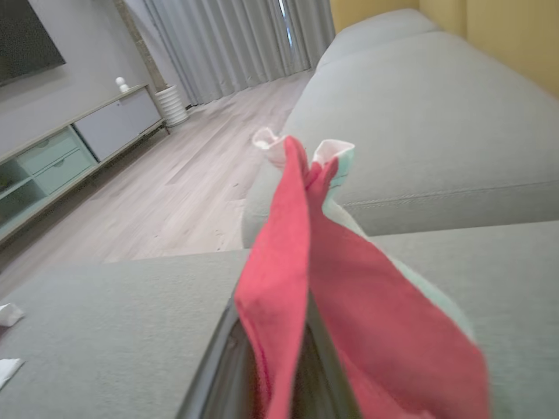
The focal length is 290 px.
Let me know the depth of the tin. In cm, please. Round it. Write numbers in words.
tin not visible
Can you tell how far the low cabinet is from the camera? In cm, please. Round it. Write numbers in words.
one hundred seventy-five centimetres
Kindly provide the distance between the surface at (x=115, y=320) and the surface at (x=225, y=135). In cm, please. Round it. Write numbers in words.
two hundred two centimetres
